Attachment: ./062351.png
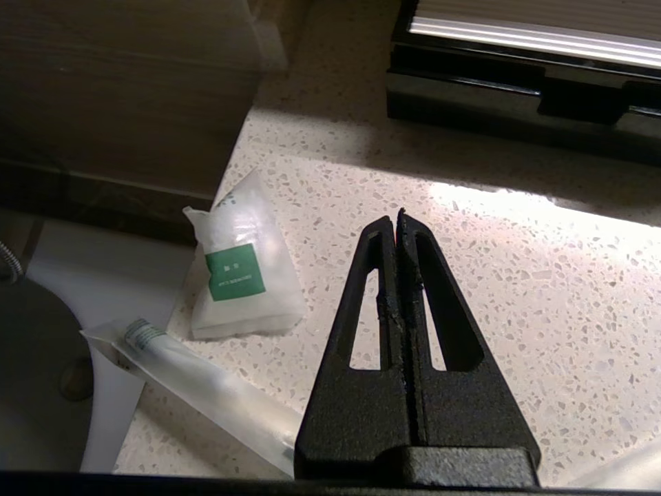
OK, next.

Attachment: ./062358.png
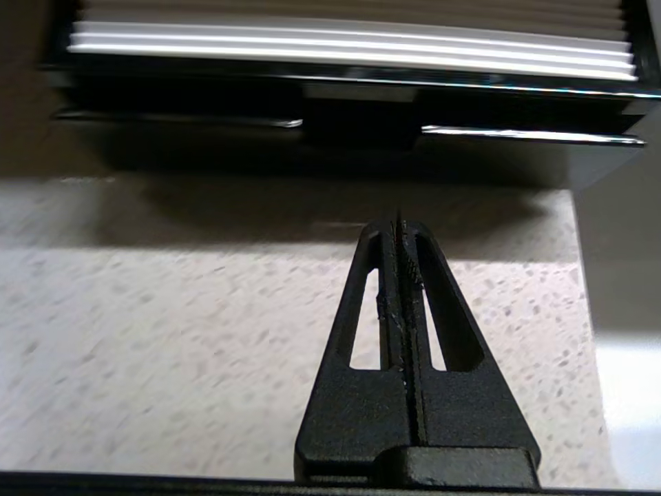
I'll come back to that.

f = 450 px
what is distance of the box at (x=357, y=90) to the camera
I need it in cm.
15.7 cm, roughly.

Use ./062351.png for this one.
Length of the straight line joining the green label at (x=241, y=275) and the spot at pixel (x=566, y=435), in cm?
Best guess: 19.0 cm.

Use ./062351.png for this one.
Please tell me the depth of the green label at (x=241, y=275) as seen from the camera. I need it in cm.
It's about 24.5 cm away.

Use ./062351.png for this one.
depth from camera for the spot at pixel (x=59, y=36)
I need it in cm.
Looks like 35.9 cm.

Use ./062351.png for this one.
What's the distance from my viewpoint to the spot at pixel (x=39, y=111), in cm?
Roughly 49.6 cm from the viewpoint.

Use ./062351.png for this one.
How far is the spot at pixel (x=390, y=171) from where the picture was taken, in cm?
Approximately 29.1 cm.

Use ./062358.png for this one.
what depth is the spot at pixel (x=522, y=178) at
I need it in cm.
Its depth is about 20.0 cm.

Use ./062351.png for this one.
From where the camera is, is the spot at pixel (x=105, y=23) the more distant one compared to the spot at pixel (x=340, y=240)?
yes

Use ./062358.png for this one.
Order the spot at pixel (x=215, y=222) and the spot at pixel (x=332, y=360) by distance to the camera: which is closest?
I'd say the spot at pixel (x=332, y=360).

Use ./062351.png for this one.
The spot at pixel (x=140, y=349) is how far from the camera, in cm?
That's 24.7 cm.

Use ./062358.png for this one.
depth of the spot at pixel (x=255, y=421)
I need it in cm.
Depth: 18.5 cm.

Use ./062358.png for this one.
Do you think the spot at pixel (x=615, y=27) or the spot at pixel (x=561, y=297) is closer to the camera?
It looks like the spot at pixel (x=615, y=27) is nearer.

